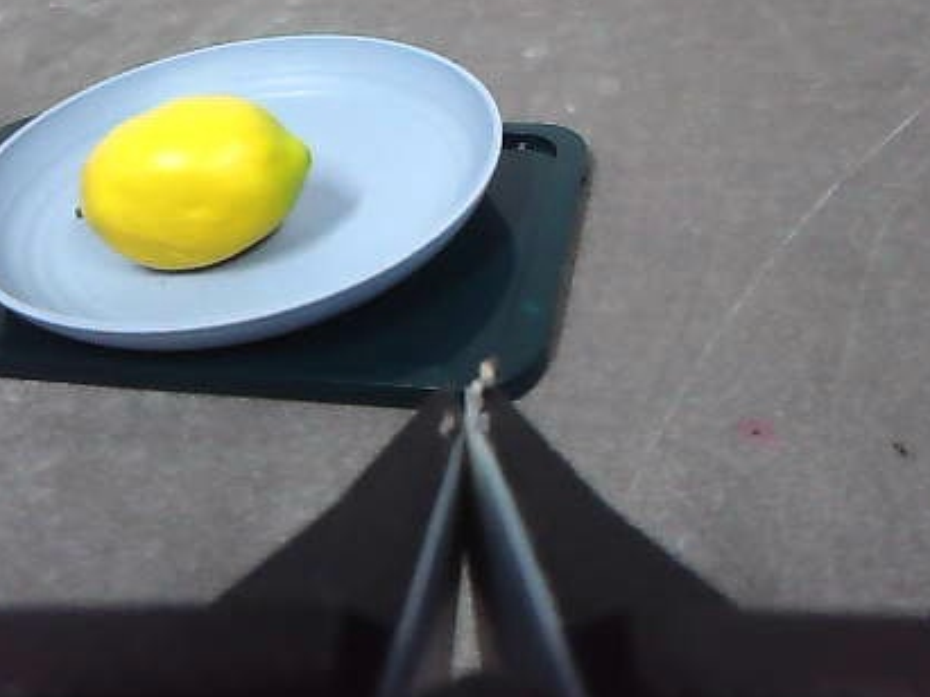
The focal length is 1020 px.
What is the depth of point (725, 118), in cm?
43.7
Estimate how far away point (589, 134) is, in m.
0.438
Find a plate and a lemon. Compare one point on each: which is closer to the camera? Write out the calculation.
Plate: at (399, 127), depth ≈ 42.0 cm
Lemon: at (188, 182), depth ≈ 33.5 cm
Compare the depths: 33.5 < 42.0
Answer: lemon
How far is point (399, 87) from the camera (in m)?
0.434
